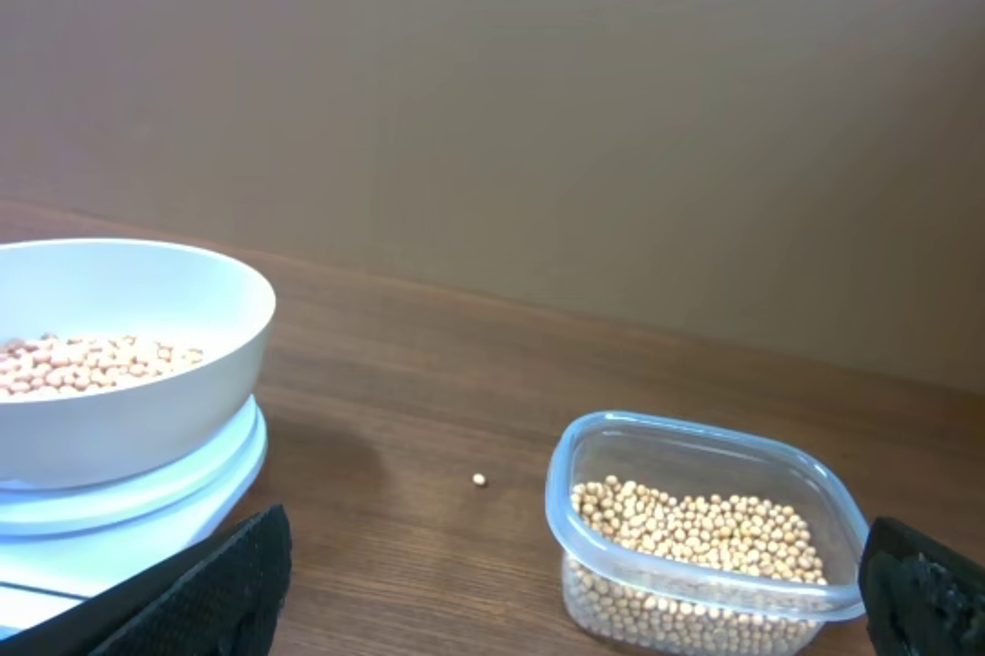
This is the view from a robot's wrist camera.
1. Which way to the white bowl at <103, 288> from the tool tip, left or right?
Left
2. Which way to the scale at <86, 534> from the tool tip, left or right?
Left
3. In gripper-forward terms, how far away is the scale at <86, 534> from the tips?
12.3 cm
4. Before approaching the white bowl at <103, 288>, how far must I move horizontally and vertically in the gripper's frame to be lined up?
Left: 28.1 cm, down: 5.1 cm
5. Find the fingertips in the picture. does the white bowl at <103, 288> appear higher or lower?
Higher
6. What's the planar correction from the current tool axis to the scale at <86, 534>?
Left: 21.7 cm, down: 11.9 cm
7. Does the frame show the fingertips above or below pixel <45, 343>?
Below
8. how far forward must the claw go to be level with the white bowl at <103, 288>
24.9 cm
